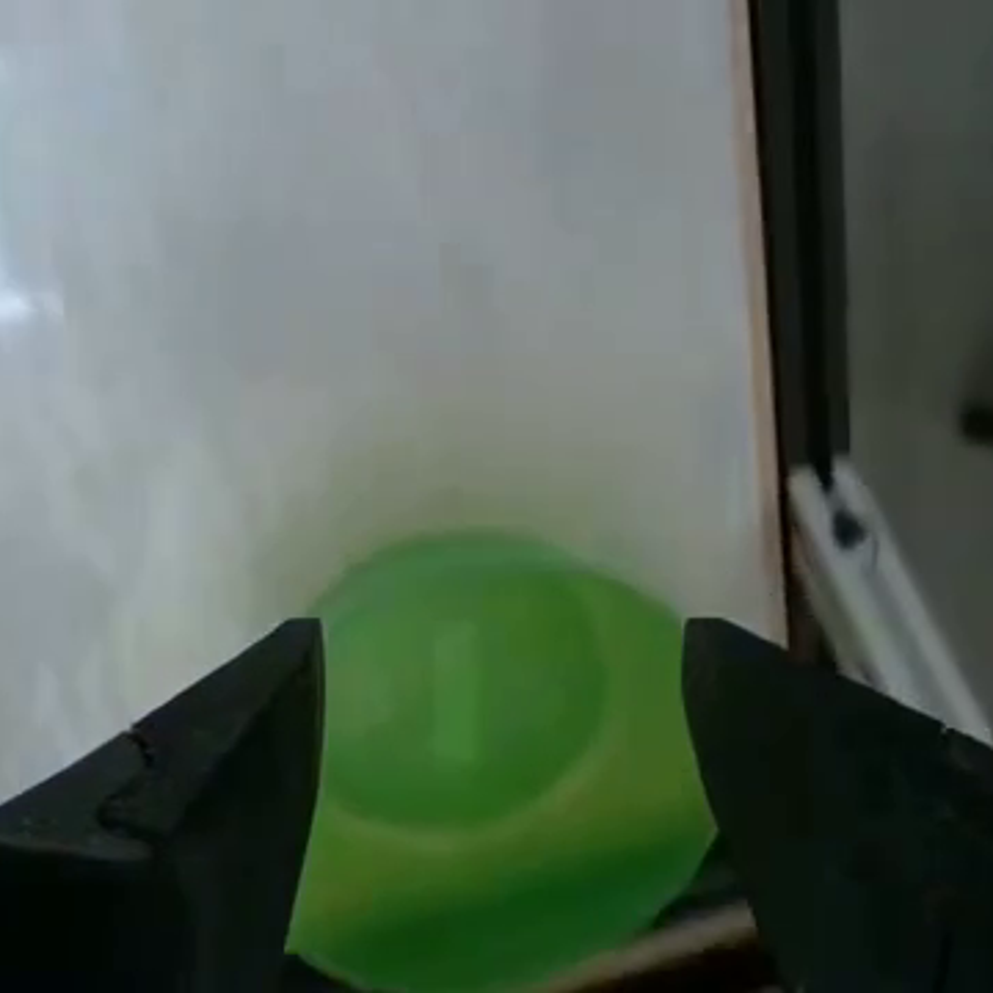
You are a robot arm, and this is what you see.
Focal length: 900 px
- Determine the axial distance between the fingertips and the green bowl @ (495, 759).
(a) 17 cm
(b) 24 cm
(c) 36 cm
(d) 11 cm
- (a) 17 cm
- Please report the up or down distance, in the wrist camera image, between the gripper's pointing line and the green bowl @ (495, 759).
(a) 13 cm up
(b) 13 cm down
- (b) 13 cm down
